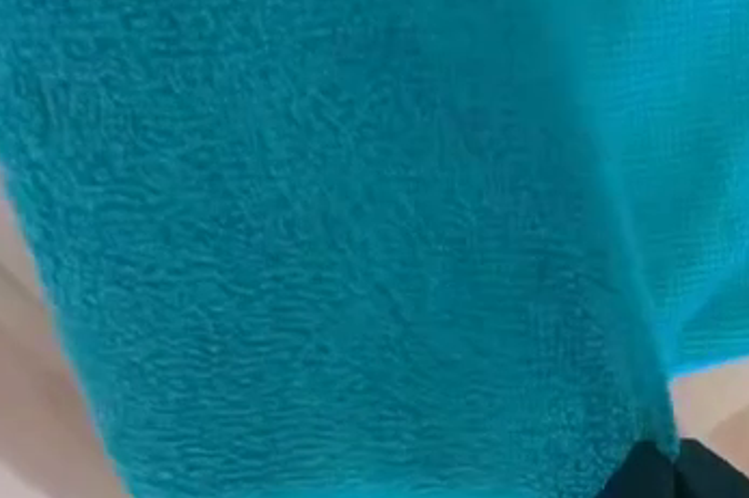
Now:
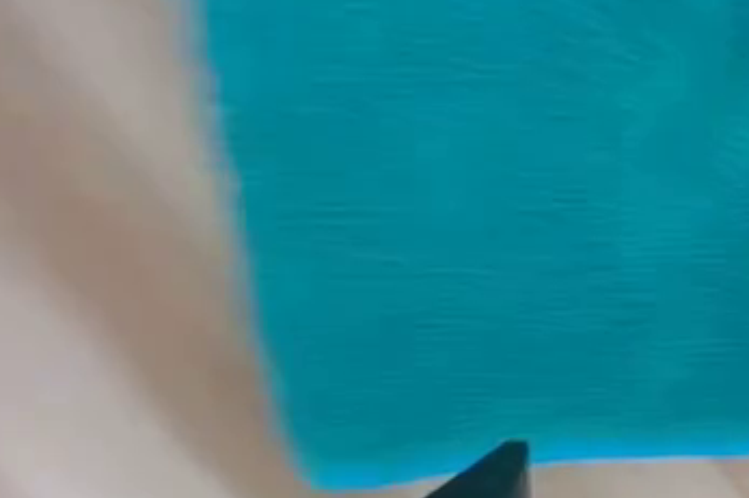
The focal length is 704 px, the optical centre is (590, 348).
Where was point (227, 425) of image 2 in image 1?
[69, 440]
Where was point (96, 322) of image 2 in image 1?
out of view
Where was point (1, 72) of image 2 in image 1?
out of view
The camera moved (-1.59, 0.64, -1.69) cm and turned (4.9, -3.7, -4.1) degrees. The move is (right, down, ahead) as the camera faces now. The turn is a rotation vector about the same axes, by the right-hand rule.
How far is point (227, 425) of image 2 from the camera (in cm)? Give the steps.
In image 1: (69, 440)
Lens distortion: small
With the camera's turn undone = (69, 440) rotated by (-4.9, 3.7, 4.1) degrees = (123, 462)
Parallax in x = 123 − 227 = -104 px
Pixels from centre = 123 − 590 = -467 px
Depth = (focal length × move right − pixels from centre × move ahead) / parallax = (704 × (-1.59) − (-467) × (-1.69)) / (-104) = (-1119.36 − 789.23) / (-104) = -1908.59 / (-104) = 18.4 cm
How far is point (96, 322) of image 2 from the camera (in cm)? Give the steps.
In image 1: out of view, so can't triangulate
Depth ≈ 16.7 cm
